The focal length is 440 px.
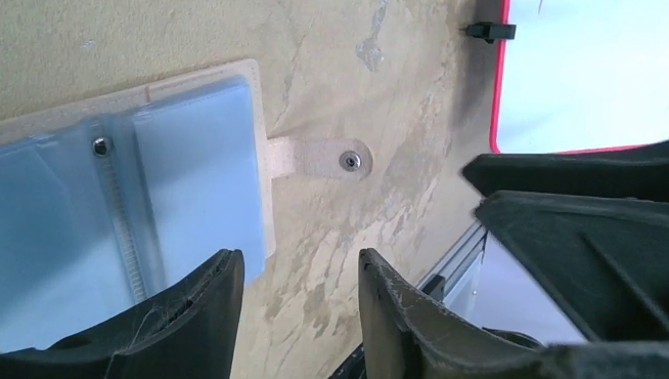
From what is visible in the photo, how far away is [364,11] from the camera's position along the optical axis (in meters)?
0.263

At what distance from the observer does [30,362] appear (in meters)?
0.039

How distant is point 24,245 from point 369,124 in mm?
218

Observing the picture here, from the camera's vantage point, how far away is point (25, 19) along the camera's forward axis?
11.9 cm

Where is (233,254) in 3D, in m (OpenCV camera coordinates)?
(-0.031, 0.020, 0.134)

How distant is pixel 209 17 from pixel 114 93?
1.98 inches

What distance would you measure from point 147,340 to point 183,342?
0.42 inches

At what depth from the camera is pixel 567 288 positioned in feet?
0.533

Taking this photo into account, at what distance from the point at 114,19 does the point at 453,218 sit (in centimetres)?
46.4

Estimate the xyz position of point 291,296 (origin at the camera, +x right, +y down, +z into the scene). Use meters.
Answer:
(-0.027, 0.066, 0.273)

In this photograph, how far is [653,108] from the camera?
1.518 feet

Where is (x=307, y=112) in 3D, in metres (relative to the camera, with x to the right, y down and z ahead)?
(-0.015, -0.042, 0.240)

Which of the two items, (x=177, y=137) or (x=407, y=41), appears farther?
(x=407, y=41)

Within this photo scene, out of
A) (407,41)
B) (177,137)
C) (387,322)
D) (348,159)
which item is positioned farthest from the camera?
(407,41)

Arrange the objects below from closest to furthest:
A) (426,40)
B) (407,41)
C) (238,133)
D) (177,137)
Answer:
1. (177,137)
2. (238,133)
3. (407,41)
4. (426,40)

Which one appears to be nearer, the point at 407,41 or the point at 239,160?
the point at 239,160

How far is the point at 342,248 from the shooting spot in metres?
0.314

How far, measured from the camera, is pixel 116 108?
14.7cm

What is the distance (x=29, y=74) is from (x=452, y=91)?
37.2cm

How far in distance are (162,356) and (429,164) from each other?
1.220 feet

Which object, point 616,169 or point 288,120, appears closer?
point 616,169

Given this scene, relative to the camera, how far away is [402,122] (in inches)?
13.69

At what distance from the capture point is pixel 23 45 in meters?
0.120
